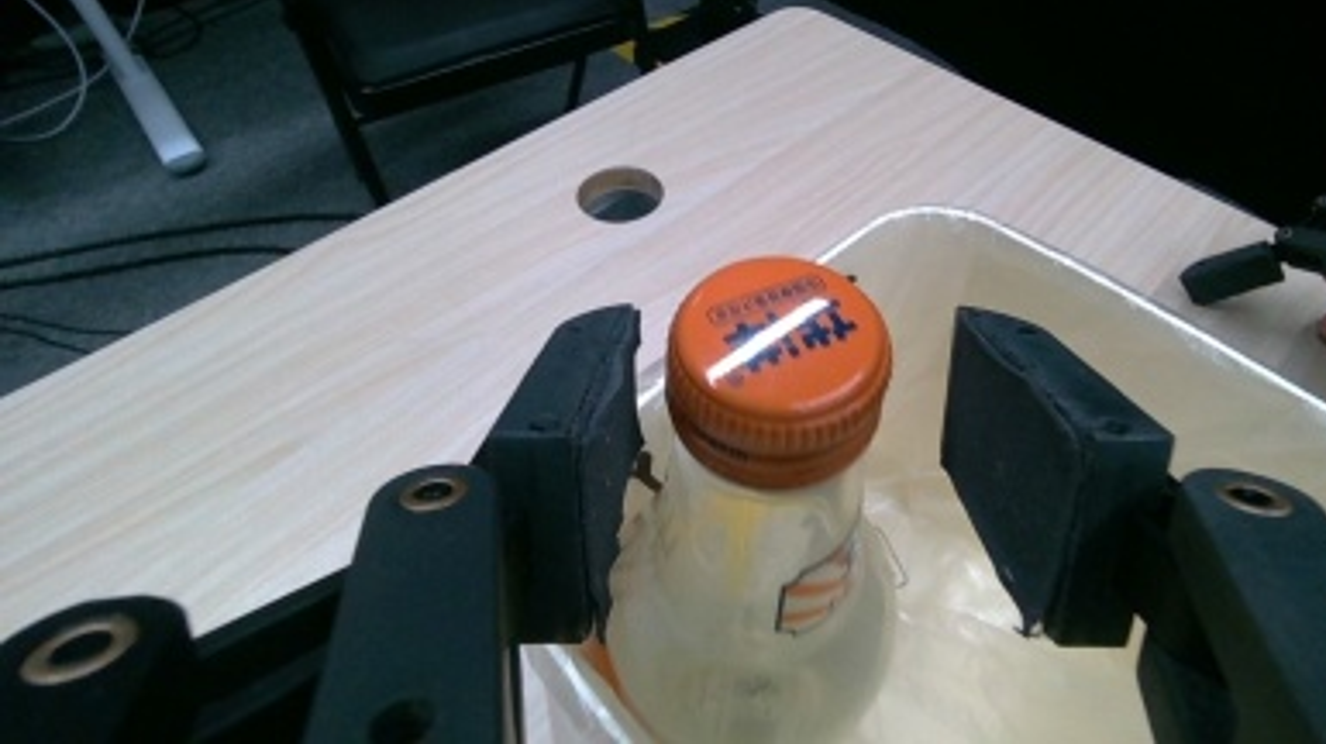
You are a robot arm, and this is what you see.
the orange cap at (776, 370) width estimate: 3 cm
